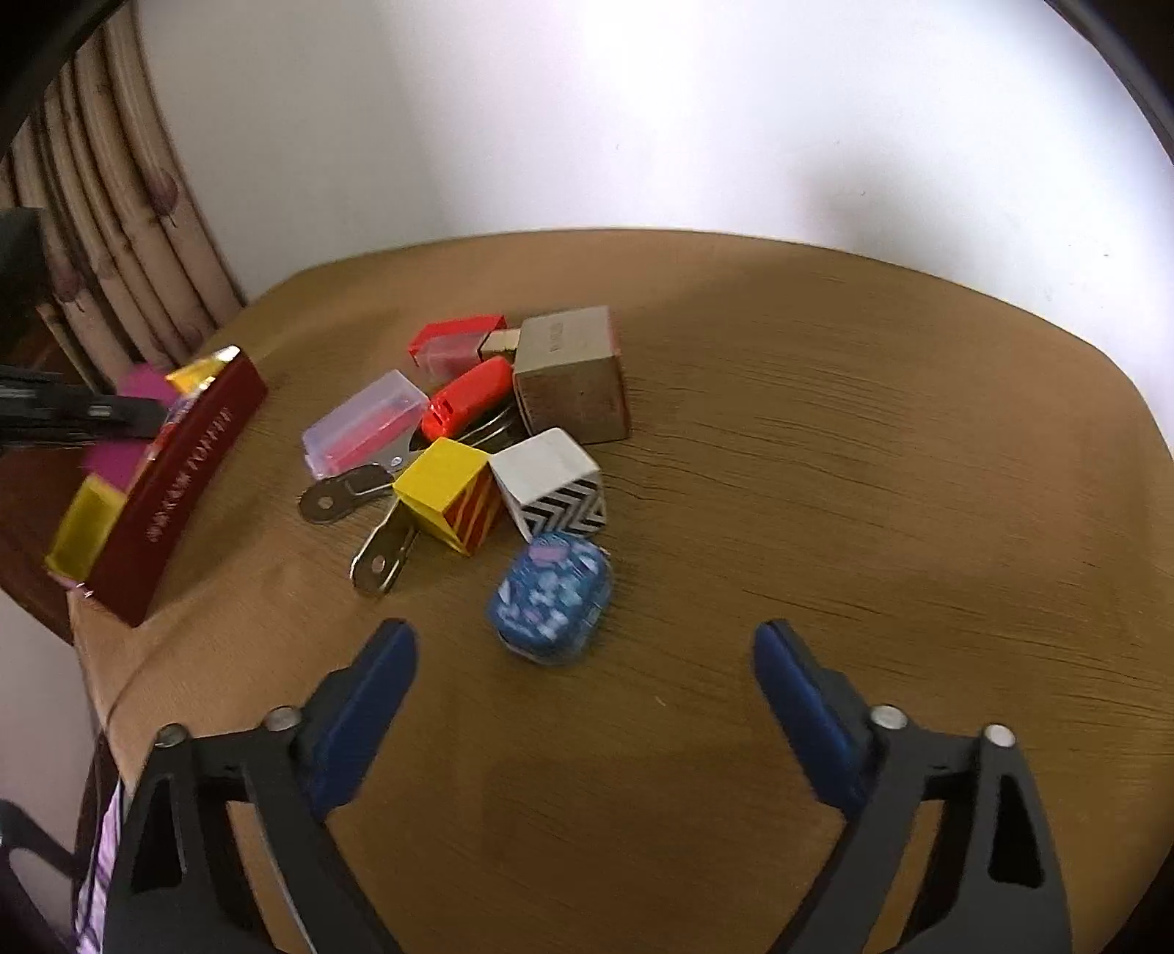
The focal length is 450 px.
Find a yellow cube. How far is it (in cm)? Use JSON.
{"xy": [450, 488], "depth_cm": 14.6}
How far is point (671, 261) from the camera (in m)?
0.30
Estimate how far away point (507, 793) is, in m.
0.11
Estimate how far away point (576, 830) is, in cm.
10.5
